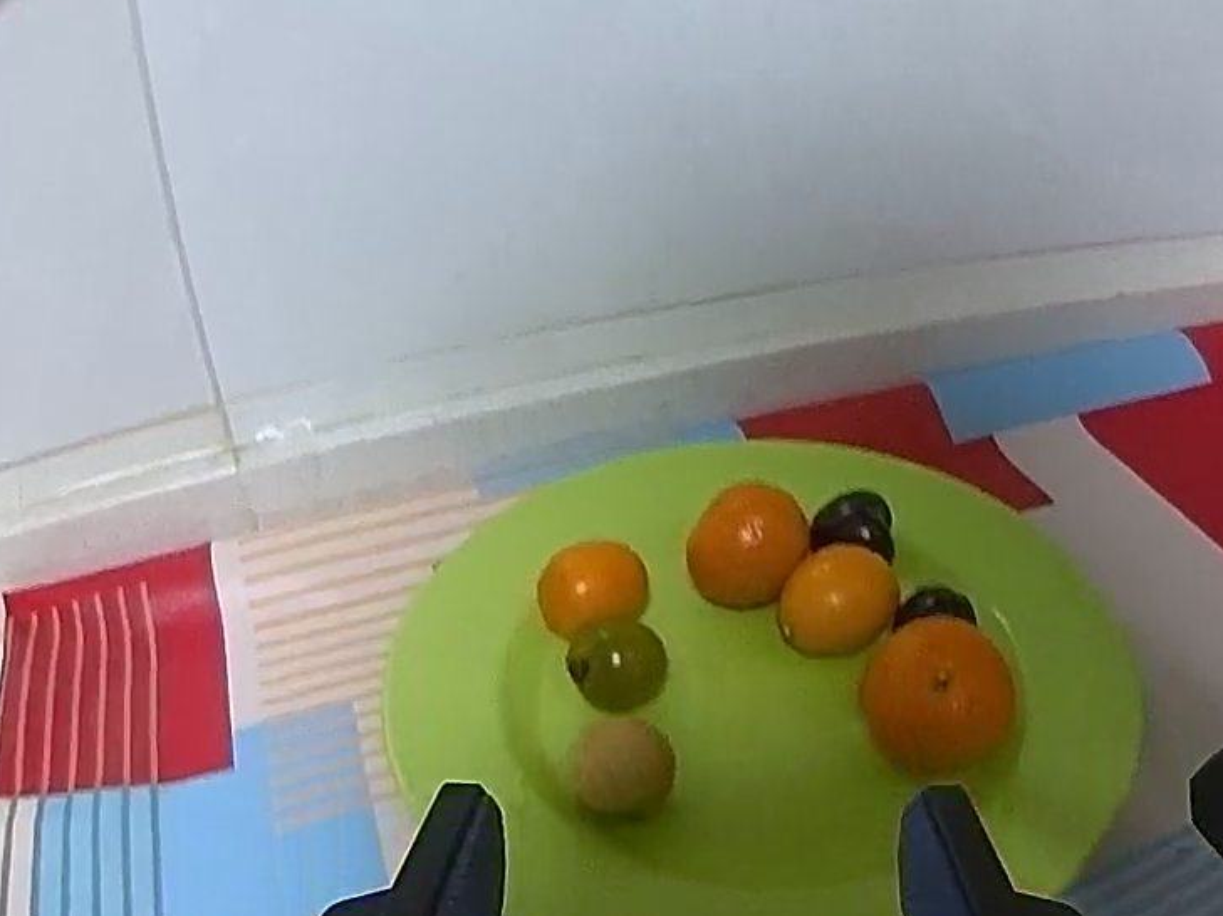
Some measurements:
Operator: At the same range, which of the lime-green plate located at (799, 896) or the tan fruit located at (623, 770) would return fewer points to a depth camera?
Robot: the tan fruit
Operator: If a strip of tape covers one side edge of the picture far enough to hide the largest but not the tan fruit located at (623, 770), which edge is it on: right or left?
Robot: right
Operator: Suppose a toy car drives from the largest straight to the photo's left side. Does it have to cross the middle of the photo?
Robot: yes
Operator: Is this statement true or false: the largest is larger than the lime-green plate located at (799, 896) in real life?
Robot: false
